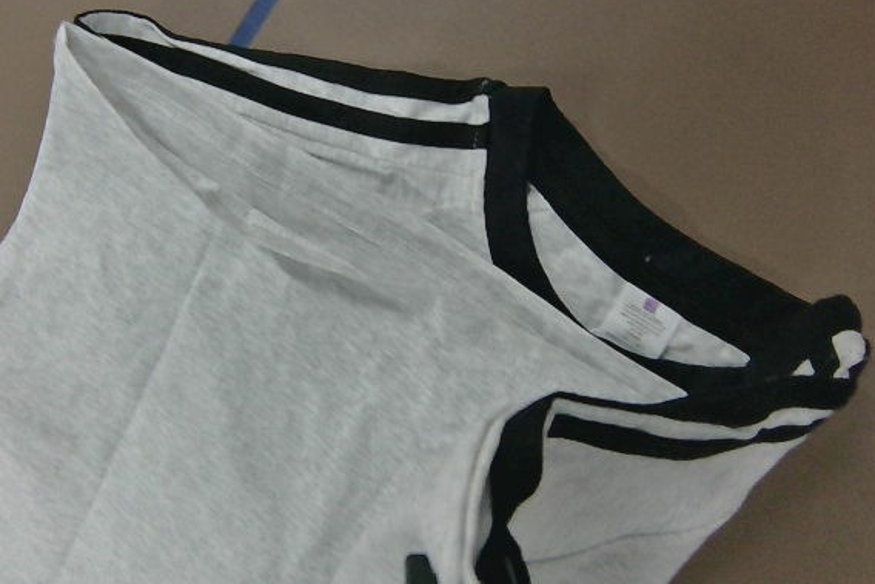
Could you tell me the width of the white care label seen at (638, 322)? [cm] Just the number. 2.6
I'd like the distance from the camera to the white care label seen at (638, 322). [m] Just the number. 0.295
